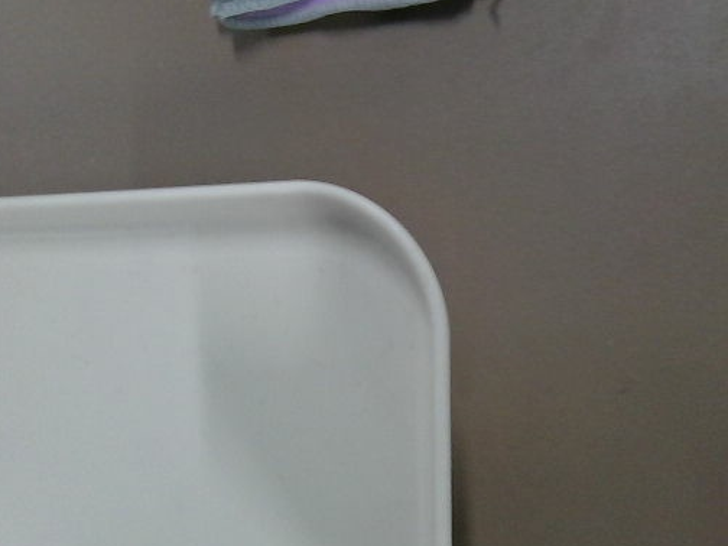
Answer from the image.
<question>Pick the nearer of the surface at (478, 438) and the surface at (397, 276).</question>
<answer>surface at (397, 276)</answer>
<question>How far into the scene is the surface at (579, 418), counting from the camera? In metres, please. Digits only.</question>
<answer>0.24</answer>
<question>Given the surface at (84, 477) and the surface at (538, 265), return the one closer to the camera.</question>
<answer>surface at (84, 477)</answer>
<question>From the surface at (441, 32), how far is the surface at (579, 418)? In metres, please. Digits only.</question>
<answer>0.15</answer>
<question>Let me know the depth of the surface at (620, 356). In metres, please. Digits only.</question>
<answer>0.23</answer>
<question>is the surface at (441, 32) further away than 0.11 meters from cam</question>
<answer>yes</answer>
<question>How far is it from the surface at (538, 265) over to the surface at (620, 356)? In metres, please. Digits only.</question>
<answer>0.04</answer>
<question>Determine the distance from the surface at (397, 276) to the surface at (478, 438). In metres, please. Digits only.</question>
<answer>0.09</answer>
